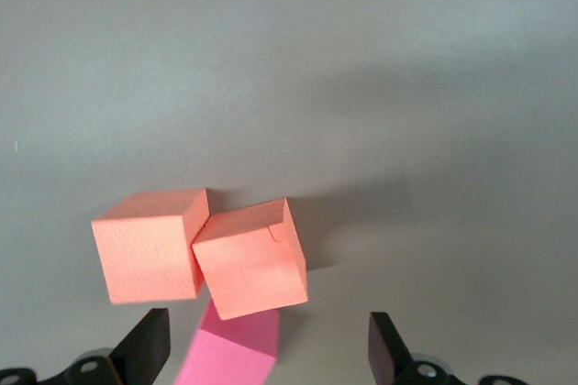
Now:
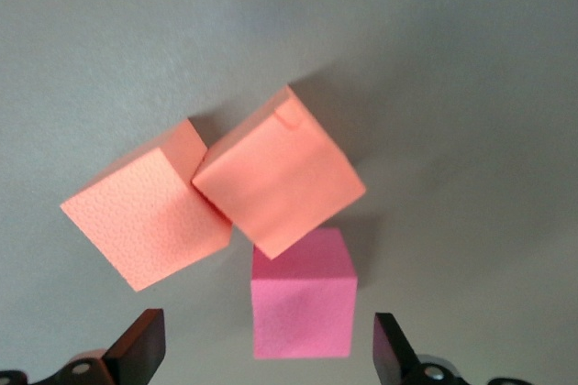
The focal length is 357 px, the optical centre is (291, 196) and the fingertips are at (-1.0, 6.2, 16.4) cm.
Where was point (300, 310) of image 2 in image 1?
[224, 365]
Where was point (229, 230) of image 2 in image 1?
[201, 287]
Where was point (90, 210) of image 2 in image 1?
[111, 235]
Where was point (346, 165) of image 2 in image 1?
[302, 279]
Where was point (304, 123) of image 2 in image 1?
[284, 241]
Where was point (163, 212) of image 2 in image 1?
[162, 257]
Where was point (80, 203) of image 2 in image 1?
[107, 228]
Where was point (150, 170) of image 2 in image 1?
[167, 227]
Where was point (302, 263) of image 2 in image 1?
[241, 330]
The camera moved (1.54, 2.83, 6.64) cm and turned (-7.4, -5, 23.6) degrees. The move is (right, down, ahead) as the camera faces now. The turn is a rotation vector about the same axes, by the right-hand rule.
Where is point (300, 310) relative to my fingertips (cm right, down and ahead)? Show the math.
In image 1: (224, 365)
Lens distortion: small, but the parallax is too slight for a reliable depth
Depth by eye ≈ 20.5 cm
Right of the camera = (x − centre x) × depth ÷ focal length = (300 − 291) × 20.5 ÷ 357 = 0.5 cm
Down from the camera = (y − centre y) × depth ÷ focal length = (310 − 196) × 20.5 ÷ 357 = 6.5 cm
Offset = (right, down, depth) − fingertips = (0.5, 6.5, 20.5) − (-1.0, 6.2, 16.4) = (1.5, 0.3, 4.1) cm
Between the fingers? no
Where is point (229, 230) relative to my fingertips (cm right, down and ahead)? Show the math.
In image 1: (201, 287)
Lens distortion: small
With the camera's turn undone = (201, 287) rotated by (7.4, 5, -23.6) degrees = (267, 260)
Disparity in x = 267 − 229 = 38 px
Pixels from centre = 267 − 291 = -24 px
Depth = (focal length × move right − pixels from centre × move ahead) ÷ disparity = (357 × 1.54 − (-24) × 6.64) ÷ 38 = (549.78 − (-159.36)) ÷ 38 = 709.14 ÷ 38 = 18.7 cm
Right of the camera = (x − centre x) × depth ÷ focal length = (229 − 291) × 18.7 ÷ 357 = -3.2 cm
Down from the camera = (y − centre y) × depth ÷ focal length = (230 − 196) × 18.7 ÷ 357 = 1.8 cm
Offset = (right, down, depth) − fingertips = (-3.2, 1.8, 18.7) − (-1.0, 6.2, 16.4) = (-2.2, -4.4, 2.3) cm
Between the fingers? no
